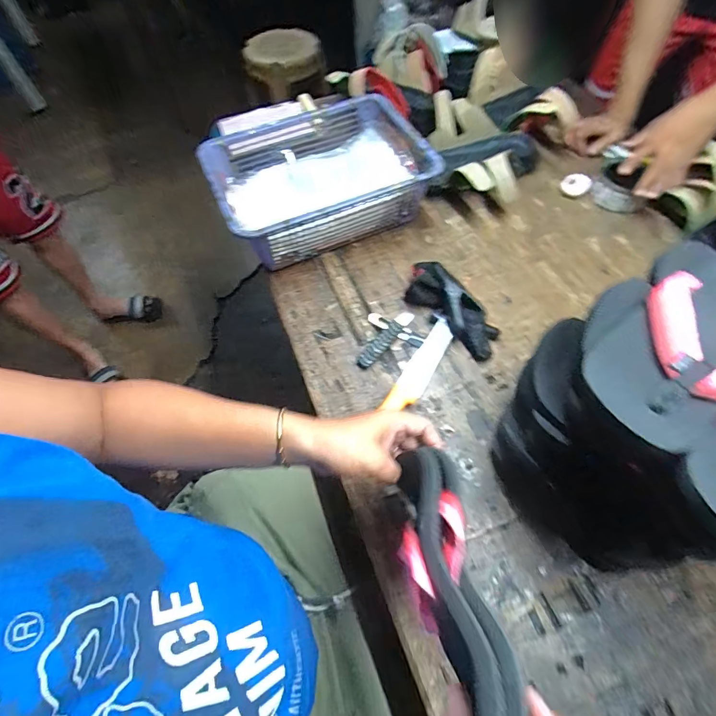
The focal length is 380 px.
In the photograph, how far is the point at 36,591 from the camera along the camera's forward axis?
18.1 centimetres

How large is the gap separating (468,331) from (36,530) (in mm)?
513

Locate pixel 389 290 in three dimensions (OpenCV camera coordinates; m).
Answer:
(0.053, -0.115, 0.637)

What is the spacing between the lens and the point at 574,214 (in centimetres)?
71.8

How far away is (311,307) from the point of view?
633 mm

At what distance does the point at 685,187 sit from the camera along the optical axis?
64.0 cm

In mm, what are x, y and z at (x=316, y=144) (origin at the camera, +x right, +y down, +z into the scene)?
(-87, -443, 781)

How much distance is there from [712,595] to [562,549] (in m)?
0.155

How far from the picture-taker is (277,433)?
1.229 ft

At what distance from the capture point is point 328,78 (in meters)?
0.818

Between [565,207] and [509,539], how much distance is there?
621 millimetres

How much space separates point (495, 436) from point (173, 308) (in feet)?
4.754

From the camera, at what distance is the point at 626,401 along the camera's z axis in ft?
0.985

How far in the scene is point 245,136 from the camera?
0.697 m

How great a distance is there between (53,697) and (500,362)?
550mm

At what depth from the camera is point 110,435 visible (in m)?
0.336

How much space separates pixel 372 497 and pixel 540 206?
2.079 feet

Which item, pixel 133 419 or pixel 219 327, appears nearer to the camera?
pixel 133 419

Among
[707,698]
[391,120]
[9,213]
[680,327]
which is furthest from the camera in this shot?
[9,213]

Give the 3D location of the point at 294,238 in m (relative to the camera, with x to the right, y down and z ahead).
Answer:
(-0.101, -0.192, 0.603)

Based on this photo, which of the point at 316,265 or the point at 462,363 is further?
the point at 316,265

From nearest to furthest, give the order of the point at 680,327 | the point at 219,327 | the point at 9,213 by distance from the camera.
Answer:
the point at 680,327 < the point at 9,213 < the point at 219,327

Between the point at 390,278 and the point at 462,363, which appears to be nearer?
the point at 462,363
